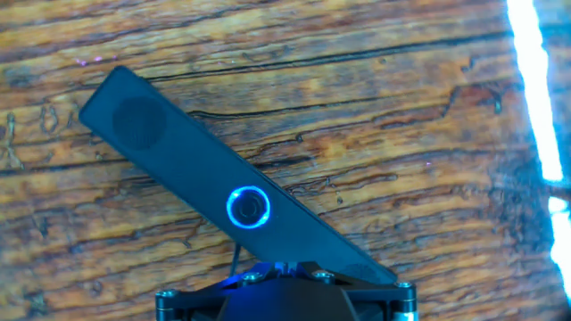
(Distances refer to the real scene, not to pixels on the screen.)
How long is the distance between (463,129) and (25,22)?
43.3 centimetres

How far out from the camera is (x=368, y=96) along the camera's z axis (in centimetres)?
38.7

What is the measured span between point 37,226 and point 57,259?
0.037m

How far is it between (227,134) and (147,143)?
0.266 feet

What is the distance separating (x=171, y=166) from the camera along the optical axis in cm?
33.5

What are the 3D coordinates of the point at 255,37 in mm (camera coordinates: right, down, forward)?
(-32, -123, 385)

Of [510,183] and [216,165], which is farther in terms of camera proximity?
[510,183]

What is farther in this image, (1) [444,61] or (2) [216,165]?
(1) [444,61]

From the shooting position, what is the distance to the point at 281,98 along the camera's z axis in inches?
15.29

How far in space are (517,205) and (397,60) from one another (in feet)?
0.600

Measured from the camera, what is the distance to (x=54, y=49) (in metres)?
0.387

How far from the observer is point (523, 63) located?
0.385 metres

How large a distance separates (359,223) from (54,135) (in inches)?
12.14

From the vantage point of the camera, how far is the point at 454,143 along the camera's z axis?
390 millimetres

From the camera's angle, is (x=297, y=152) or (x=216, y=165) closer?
(x=216, y=165)

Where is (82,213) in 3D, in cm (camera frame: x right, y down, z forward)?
(-20.2, 4.6, 39.6)

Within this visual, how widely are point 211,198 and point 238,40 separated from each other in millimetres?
156

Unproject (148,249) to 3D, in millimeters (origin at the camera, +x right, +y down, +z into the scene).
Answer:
(-138, 82, 398)

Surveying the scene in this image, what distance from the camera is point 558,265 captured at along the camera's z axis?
39.7 cm

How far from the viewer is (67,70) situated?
0.388m

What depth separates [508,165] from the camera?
1.282ft
